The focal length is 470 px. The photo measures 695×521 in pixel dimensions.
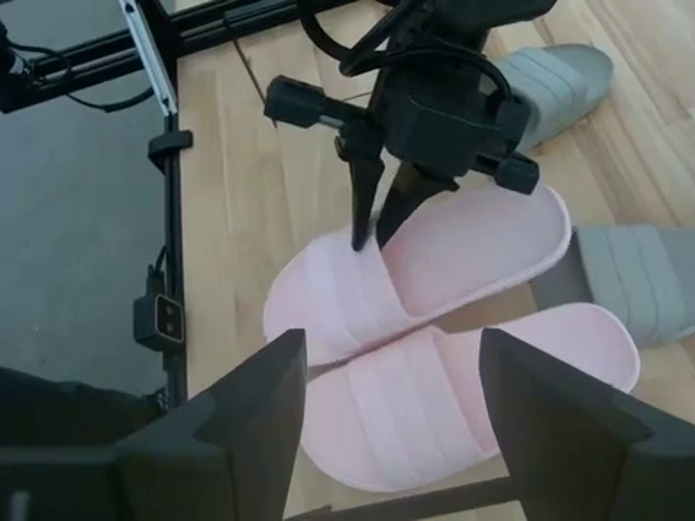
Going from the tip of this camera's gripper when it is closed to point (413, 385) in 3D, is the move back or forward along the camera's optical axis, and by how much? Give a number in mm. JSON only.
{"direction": "forward", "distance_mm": 211}

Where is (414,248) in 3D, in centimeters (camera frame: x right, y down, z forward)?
(5.5, -1.0, 38.4)

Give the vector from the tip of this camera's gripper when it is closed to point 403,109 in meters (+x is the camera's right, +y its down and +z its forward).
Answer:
(0.019, -0.105, 0.156)

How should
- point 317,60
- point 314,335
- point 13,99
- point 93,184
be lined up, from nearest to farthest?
point 314,335 → point 317,60 → point 13,99 → point 93,184

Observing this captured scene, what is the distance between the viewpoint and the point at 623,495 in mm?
59

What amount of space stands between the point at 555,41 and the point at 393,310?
434 mm

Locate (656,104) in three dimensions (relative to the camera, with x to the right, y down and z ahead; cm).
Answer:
(33.3, -16.8, 49.5)

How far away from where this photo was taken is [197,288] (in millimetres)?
517

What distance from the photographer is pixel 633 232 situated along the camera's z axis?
387mm

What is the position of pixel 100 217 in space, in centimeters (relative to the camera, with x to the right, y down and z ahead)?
(-93.1, -16.1, 177.9)

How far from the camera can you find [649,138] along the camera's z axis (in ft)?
1.575

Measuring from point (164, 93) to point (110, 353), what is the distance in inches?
45.31

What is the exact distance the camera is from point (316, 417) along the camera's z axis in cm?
35.2

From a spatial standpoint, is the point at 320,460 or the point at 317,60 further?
the point at 317,60

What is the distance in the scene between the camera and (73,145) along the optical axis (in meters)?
1.992

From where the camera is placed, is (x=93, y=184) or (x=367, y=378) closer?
(x=367, y=378)

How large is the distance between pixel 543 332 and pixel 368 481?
0.550 ft

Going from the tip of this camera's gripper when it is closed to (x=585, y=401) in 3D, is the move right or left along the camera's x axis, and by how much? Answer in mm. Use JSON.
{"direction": "right", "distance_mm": 23}

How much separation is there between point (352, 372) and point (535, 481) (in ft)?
0.873

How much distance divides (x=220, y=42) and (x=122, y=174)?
1355 millimetres

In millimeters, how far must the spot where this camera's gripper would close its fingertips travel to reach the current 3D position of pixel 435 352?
221

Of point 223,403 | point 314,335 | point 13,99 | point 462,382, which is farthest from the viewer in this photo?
point 13,99

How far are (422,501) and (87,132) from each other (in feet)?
7.003

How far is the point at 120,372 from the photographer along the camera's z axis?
1.483 m

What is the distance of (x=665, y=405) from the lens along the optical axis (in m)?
0.377

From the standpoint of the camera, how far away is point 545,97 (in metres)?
0.453
